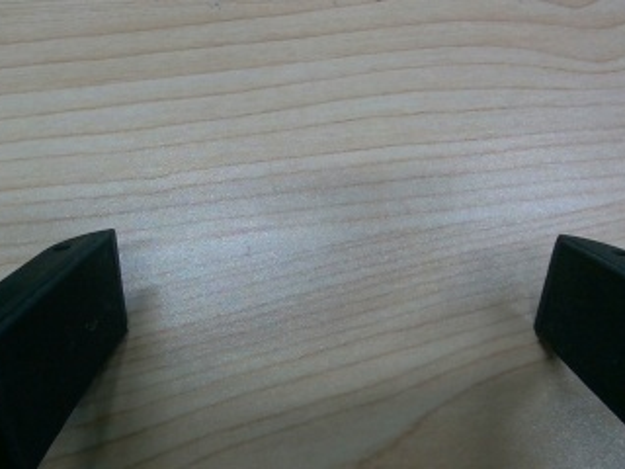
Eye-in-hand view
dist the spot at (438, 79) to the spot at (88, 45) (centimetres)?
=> 10.9
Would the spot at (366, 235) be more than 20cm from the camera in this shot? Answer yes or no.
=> No
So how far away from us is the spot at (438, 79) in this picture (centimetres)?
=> 12.9
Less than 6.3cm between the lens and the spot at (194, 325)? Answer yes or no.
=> No
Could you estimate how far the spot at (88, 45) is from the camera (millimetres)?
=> 129
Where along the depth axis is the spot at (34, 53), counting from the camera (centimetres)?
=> 12.7
